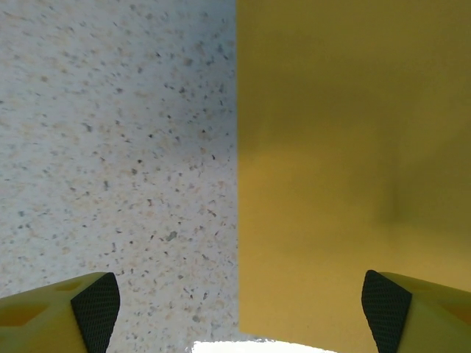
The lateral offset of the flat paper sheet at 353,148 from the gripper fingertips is 4.5 centimeters right.
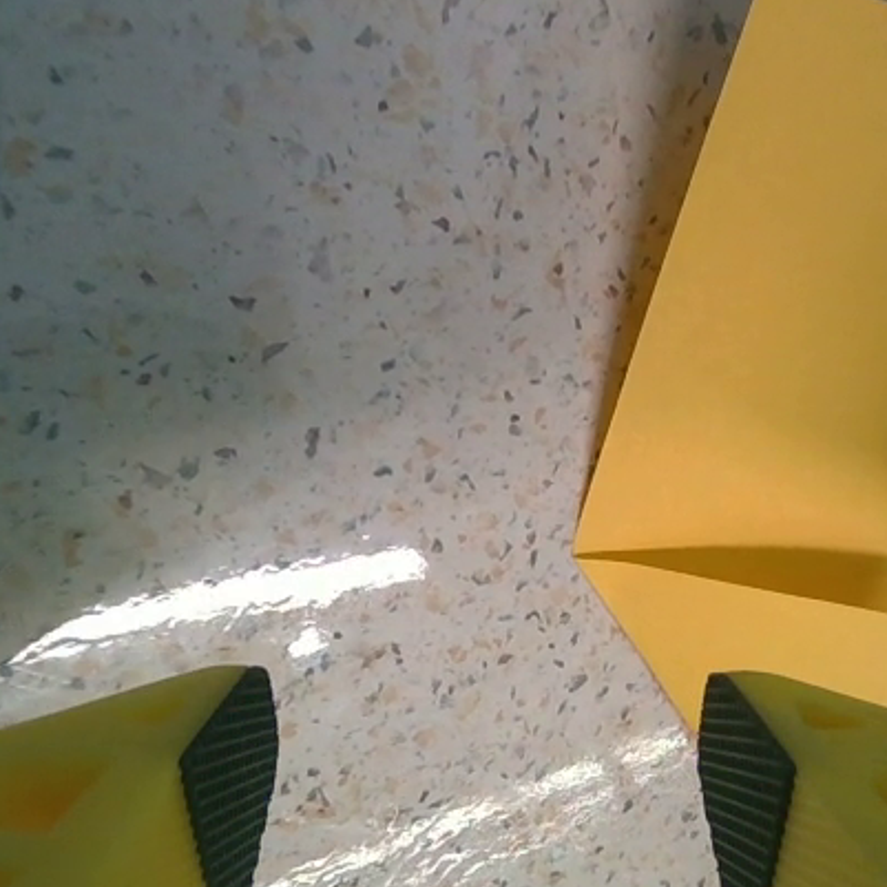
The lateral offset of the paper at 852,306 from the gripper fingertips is 6.4 centimeters right.
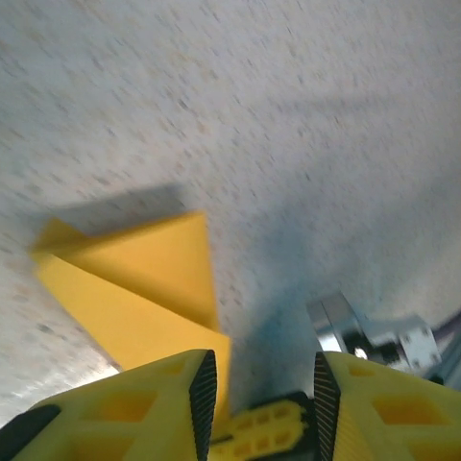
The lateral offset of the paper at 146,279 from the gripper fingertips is 5.2 centimeters left.
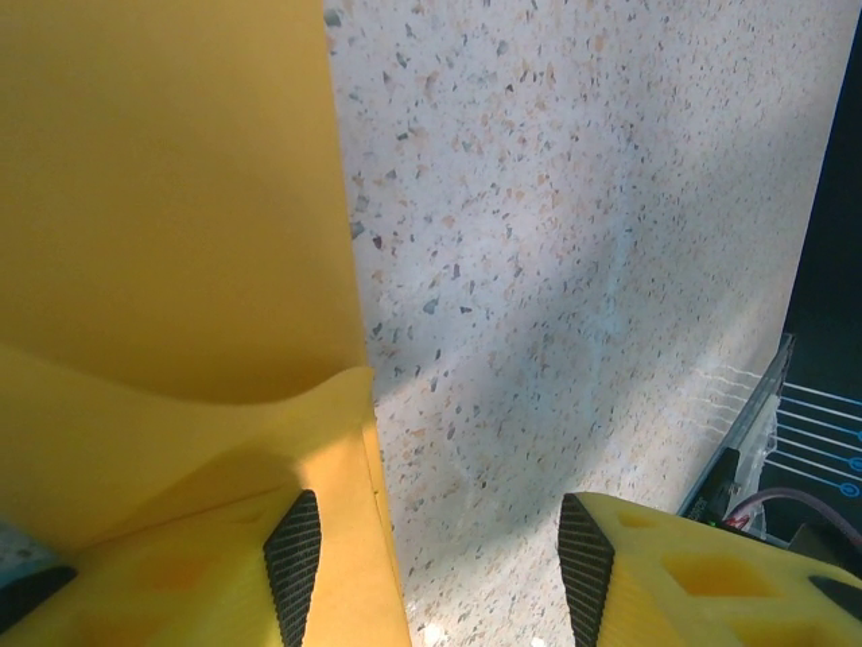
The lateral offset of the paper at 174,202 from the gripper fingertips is 3.4 centimeters left.
